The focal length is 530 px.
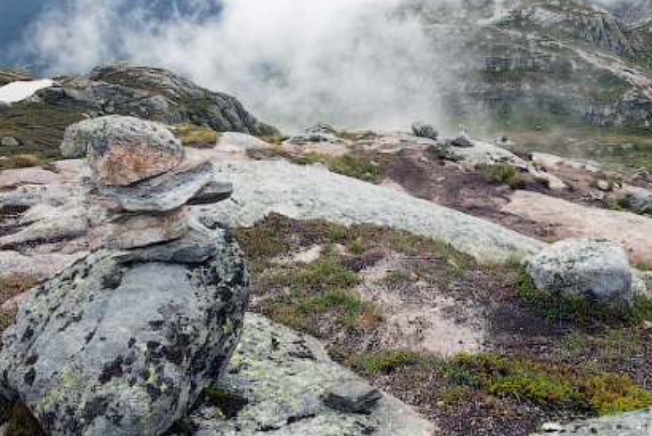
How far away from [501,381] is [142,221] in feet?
29.9

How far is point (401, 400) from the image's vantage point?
12.7m

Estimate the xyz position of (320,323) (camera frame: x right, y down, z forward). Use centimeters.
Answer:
(15, 320, 1690)

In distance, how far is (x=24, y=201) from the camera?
89.6ft

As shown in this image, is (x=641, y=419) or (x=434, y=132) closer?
(x=641, y=419)

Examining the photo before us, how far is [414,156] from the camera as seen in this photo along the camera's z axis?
152 feet

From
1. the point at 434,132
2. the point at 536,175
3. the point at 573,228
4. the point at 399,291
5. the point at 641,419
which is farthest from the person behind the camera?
the point at 434,132

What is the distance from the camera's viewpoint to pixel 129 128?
39.9 feet

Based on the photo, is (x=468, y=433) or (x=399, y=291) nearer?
(x=468, y=433)

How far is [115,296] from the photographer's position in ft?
38.9

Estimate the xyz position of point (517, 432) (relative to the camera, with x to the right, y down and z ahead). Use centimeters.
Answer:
(414, 442, 1078)

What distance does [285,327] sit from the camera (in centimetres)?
1627

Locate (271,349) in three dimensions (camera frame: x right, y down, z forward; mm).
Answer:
(-1116, 3315, 14408)

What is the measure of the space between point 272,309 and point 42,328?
686 cm

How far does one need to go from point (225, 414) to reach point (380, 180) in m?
30.7

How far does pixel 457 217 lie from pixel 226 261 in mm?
18146

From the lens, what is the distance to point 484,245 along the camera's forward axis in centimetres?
2416

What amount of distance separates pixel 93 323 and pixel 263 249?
1135 centimetres

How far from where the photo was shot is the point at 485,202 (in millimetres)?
36184

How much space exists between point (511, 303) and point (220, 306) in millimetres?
10733

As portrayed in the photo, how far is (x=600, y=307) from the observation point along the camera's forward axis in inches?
680

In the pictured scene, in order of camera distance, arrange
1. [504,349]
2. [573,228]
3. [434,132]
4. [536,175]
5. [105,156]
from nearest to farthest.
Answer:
[105,156]
[504,349]
[573,228]
[536,175]
[434,132]

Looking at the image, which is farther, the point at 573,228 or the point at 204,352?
the point at 573,228
